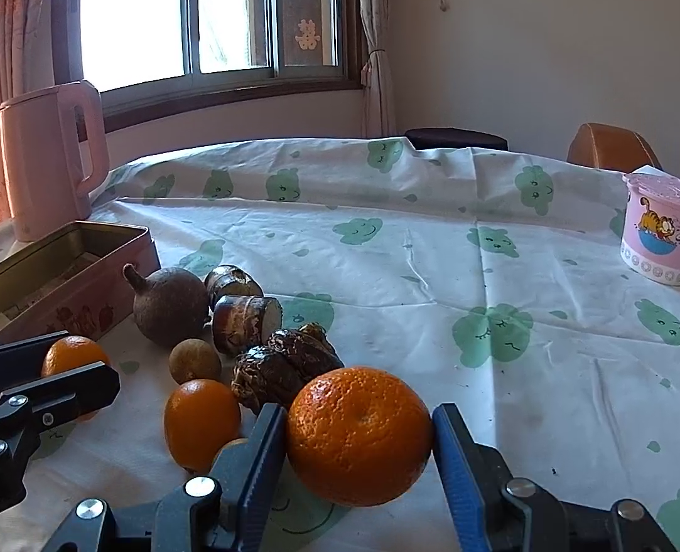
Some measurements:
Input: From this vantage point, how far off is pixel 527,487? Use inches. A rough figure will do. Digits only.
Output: 3
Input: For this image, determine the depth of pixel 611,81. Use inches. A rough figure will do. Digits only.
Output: 65
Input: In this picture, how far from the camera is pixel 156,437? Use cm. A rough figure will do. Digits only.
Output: 16
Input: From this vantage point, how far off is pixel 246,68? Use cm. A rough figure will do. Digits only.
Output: 159
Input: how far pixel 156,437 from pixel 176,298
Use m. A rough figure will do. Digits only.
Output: 0.08
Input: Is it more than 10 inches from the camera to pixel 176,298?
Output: No.
